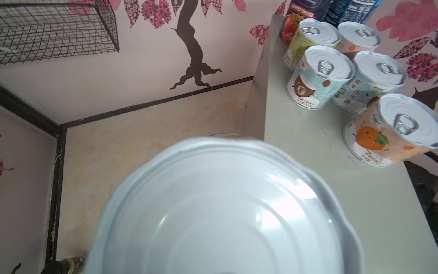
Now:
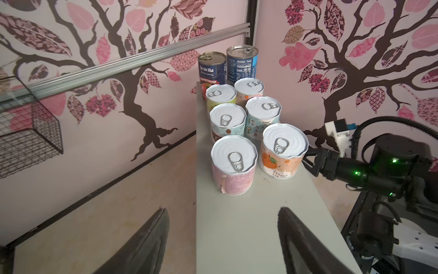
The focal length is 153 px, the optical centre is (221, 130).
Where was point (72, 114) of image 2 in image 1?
[127, 13]
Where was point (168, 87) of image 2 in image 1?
[228, 15]
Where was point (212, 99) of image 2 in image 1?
[307, 36]
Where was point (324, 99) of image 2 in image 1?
[417, 92]
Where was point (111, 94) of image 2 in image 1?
[169, 2]
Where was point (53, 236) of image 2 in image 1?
[97, 132]
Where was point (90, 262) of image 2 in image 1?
[124, 164]
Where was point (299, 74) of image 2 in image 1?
[398, 48]
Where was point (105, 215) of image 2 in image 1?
[141, 131]
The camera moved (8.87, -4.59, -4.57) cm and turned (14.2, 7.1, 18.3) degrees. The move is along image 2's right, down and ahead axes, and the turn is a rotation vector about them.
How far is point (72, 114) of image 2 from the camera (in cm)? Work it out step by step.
In image 1: (127, 13)
Lens distortion: small, but non-square pixels can throw off triangulation
Depth by eye ≈ 49.4 cm
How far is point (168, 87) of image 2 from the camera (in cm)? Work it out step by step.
In image 1: (228, 15)
Lens distortion: small, but non-square pixels can throw off triangulation
Depth by eye ≈ 67.8 cm
